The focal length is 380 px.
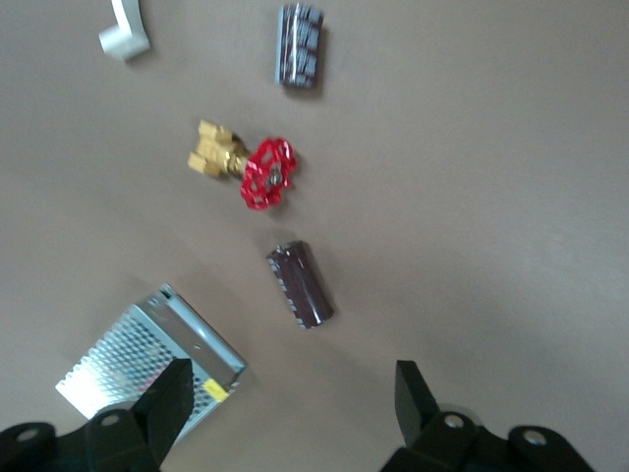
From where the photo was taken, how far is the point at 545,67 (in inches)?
9.88

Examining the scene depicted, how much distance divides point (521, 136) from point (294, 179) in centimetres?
16.2

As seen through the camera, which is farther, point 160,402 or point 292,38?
point 292,38

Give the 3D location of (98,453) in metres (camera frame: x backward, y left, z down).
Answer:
(-0.090, 0.052, 0.051)

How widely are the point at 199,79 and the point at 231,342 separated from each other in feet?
0.692

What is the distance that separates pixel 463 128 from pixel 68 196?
0.316 m

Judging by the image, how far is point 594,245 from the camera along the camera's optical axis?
0.269 metres

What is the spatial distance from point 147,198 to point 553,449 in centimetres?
30.1

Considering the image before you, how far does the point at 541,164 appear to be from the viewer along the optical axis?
26.3 centimetres

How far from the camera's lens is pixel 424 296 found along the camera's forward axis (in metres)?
0.292

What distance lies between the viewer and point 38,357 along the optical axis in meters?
0.349

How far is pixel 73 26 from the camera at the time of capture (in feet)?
0.938

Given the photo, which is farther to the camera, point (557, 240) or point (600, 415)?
point (600, 415)

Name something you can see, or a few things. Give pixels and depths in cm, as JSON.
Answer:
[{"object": "electrolytic capacitor", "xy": [301, 284], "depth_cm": 28.1}]

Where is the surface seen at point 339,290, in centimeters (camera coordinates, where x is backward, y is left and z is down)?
(-30.0, -1.7, 4.0)

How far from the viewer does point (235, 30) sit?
0.893 ft

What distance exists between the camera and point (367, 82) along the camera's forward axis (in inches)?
10.53
